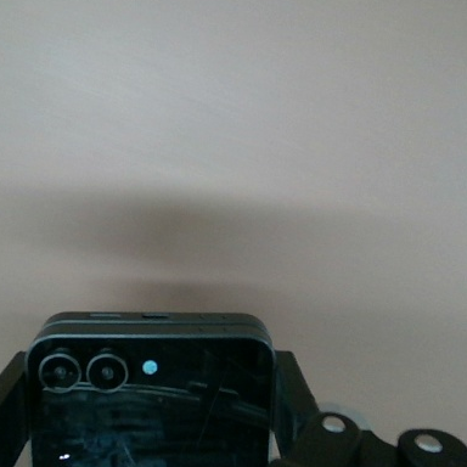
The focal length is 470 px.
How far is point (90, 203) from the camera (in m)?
0.247
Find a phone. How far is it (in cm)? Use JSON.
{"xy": [153, 393], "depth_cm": 12.7}
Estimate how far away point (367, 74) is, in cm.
24.4
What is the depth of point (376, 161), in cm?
24.9
